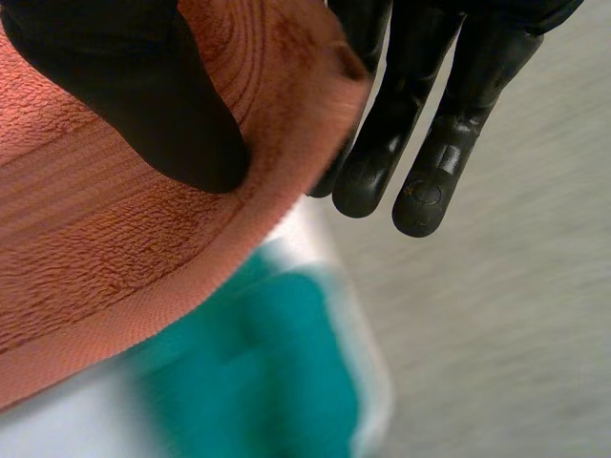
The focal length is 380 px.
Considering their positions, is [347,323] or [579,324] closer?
[579,324]

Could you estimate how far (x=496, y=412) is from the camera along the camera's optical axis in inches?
22.68

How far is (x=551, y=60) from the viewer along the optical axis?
0.485 m

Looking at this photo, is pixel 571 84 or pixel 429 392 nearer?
pixel 571 84

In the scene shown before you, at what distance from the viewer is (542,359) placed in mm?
538

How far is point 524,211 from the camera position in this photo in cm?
52.2

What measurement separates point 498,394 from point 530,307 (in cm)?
14.8

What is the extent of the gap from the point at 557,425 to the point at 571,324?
0.507 feet

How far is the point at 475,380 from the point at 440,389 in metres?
0.059

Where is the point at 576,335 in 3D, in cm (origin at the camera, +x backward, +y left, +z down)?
(-51.7, -38.0, 15.2)

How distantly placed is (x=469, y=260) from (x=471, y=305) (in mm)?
71

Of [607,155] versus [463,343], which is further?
[463,343]

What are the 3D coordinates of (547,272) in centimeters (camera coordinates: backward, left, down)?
(-52.1, -34.3, 6.5)

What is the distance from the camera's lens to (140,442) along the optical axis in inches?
10.17

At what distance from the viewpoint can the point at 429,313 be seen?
1.968 ft

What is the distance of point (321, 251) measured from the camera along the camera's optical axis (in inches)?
25.69

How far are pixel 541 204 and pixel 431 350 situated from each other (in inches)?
10.92

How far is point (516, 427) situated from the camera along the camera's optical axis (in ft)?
1.859

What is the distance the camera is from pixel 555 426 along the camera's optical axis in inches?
21.39

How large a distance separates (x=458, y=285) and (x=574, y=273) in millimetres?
149

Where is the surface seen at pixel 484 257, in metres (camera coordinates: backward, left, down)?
(-0.553, -0.269, 0.046)
